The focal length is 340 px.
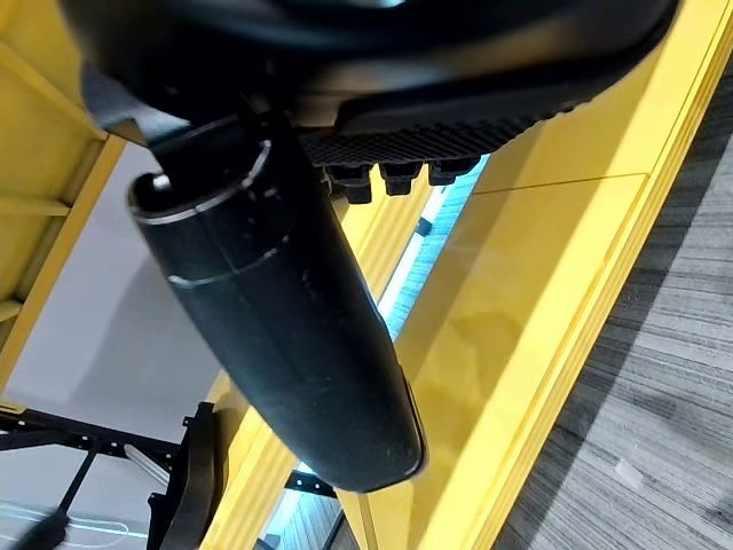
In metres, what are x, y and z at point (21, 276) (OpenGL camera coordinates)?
(-0.638, 0.015, -0.637)

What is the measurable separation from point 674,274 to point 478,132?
73.2 centimetres

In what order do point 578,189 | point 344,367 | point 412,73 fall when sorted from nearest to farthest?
point 412,73
point 344,367
point 578,189

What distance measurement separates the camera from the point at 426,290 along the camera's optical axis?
0.80 m

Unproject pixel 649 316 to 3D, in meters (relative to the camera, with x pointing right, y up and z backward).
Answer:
(0.489, -0.055, -0.597)

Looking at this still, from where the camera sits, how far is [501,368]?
1.664 feet

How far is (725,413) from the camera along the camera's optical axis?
0.47m

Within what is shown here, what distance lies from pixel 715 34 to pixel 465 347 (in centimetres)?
55.4

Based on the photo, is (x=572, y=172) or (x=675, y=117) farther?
(x=572, y=172)

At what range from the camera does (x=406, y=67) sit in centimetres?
4.4

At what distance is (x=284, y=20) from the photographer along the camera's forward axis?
38mm

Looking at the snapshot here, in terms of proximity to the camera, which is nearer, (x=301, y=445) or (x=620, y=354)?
(x=301, y=445)

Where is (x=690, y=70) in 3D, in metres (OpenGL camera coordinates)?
(0.440, 0.290, -0.462)

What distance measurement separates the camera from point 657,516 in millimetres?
481

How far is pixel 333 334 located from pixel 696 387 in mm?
675

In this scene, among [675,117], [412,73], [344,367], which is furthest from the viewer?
[675,117]

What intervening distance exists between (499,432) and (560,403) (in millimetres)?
85

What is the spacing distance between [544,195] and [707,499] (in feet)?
1.59

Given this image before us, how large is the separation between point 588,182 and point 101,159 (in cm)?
83.9

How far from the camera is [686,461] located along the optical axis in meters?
0.48

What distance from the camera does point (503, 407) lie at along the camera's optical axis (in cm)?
47.1

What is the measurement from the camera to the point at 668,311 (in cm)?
57.7
